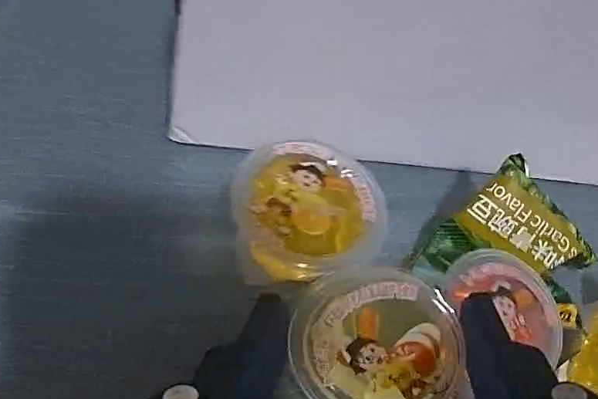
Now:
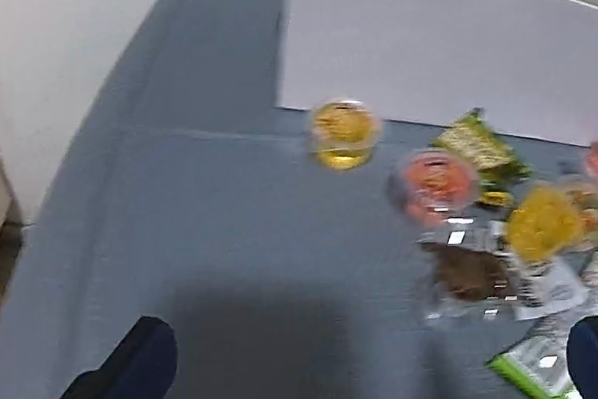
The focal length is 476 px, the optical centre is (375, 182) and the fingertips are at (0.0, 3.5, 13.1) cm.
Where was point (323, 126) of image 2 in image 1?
[273, 218]
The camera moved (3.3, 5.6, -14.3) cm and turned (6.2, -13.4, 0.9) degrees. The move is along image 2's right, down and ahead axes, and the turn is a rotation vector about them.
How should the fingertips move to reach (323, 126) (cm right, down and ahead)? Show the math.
Same point in image 1: (273, 218)
Lens distortion: small
Corrected for the turn = (273, 218) rotated by (-6.2, 13.4, -0.9) degrees = (386, 270)
Shift in y = 270 - 126 = 144 px
Pixels from centre = 270 - 182 = 88 px
Depth = (focal length * move down - pixels from centre * move ahead) / shift = (476 * 5.6 - 88 * (-14.3)) / 144 = (2665.6 - (-1258.4)) / 144 = 3924 / 144 = 27.2 cm
Right of the camera = (x - centre x) * depth / focal length = (323 - 375) * 27.2 / 476 = -3.0 cm
Down from the camera = (y - centre y) * depth / focal length = (126 - 182) * 27.2 / 476 = -3.2 cm
From the fingertips = (right, down, depth) - fingertips = (-3.0, -3.2, 27.2) - (0.0, 3.5, 13.1) = (-3.0, -6.7, 14.1) cm
Would the fingertips close on that exact spot? no
